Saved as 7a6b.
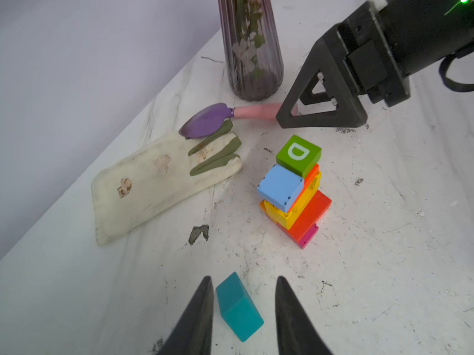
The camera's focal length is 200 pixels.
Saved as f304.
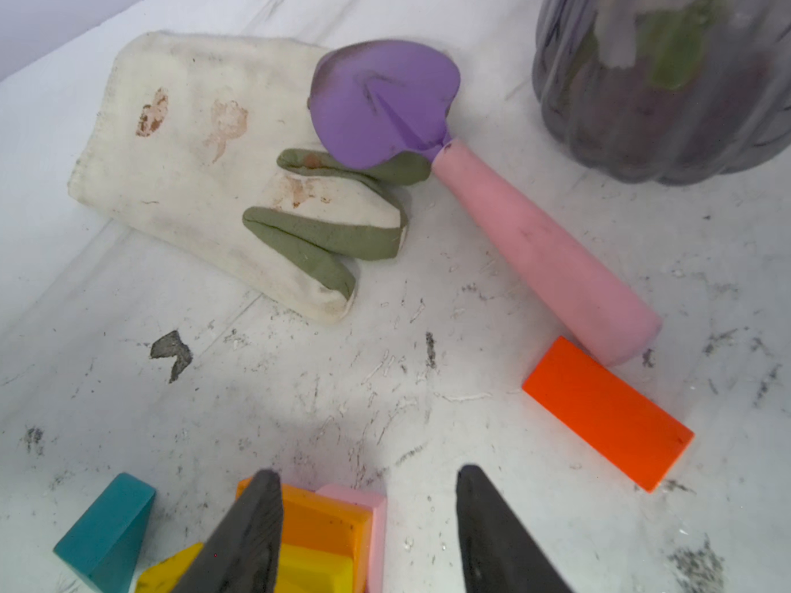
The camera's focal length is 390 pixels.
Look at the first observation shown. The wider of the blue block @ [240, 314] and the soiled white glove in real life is the soiled white glove.
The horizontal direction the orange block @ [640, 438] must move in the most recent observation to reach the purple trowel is left.
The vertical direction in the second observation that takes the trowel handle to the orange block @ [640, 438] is down.
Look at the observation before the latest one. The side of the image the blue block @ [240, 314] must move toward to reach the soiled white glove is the left.
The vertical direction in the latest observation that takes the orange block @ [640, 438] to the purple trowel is up.
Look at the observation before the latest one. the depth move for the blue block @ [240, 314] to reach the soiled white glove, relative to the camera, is farther
